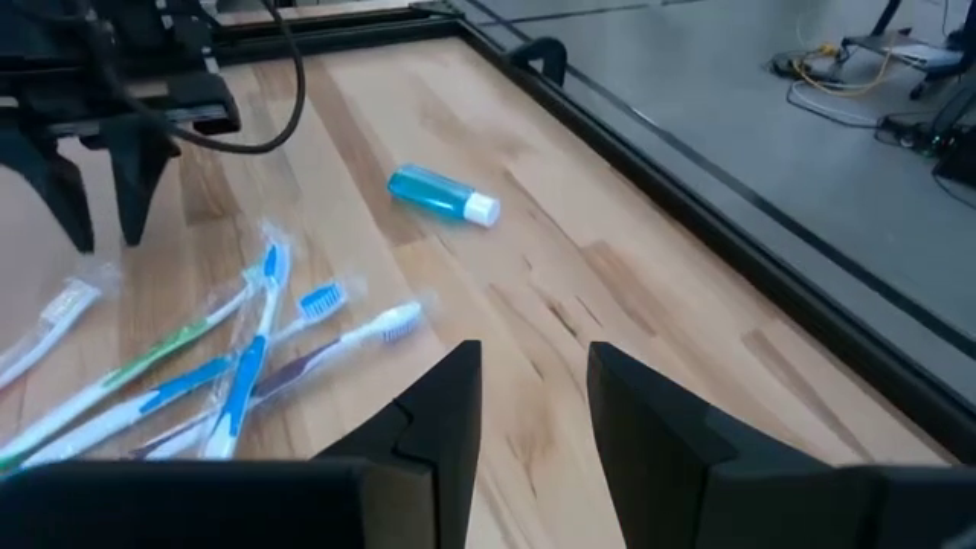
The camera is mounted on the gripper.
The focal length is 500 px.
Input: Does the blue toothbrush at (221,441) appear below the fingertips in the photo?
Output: yes
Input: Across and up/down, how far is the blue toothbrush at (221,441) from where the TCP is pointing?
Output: 139 mm left, 102 mm down
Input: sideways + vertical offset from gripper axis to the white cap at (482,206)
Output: 16 mm left, 27 mm down
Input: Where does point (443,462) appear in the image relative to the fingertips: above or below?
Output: below
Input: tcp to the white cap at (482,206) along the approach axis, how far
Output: 277 mm
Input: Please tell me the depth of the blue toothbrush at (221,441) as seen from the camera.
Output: 237 mm
